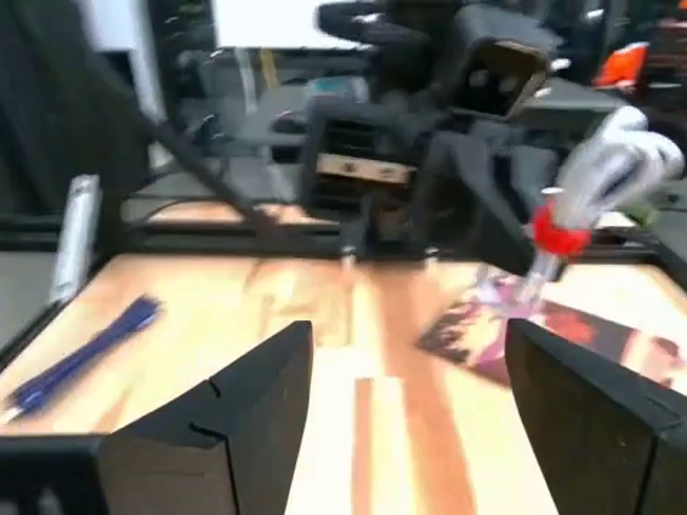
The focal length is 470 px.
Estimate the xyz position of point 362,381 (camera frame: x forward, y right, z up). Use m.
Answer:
(0.418, 0.018, -0.111)

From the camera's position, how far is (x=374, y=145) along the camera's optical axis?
233 millimetres

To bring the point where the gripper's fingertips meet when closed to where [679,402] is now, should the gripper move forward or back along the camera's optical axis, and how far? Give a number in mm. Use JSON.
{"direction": "back", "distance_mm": 46}

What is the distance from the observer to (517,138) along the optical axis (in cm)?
23.4

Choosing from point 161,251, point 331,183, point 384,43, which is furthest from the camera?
point 161,251

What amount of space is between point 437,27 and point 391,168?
9.5cm

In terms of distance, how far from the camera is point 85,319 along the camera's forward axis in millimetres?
503

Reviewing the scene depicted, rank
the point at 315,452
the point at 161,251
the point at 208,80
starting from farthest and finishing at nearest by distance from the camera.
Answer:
1. the point at 208,80
2. the point at 161,251
3. the point at 315,452

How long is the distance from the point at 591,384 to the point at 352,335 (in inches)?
16.15

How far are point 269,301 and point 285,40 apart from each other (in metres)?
2.563

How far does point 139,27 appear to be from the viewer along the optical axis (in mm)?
3001

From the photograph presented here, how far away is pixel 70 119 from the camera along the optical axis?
54.3 cm

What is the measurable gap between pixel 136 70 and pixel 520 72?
3373 millimetres

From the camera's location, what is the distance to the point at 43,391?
0.393 m

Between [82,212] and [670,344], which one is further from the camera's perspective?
[82,212]

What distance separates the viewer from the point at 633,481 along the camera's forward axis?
0.198 ft

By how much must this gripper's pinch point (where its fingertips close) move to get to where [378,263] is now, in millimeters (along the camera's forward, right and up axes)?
(496, 30, 10)

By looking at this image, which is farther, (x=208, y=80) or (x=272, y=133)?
(x=208, y=80)

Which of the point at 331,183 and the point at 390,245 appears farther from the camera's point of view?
the point at 390,245

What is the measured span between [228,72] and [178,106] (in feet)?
1.738

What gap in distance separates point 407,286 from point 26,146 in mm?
2465

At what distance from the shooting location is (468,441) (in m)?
0.358

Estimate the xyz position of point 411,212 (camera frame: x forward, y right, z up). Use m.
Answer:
(0.235, 0.035, 0.023)

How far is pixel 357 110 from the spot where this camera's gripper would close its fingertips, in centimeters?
15.4

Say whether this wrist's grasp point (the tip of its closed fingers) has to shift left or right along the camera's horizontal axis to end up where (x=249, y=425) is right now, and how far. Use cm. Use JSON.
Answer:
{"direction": "left", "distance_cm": 3.0}

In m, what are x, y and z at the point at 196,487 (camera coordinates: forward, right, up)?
(0.050, -0.016, -0.024)

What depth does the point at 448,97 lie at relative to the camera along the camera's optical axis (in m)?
0.240
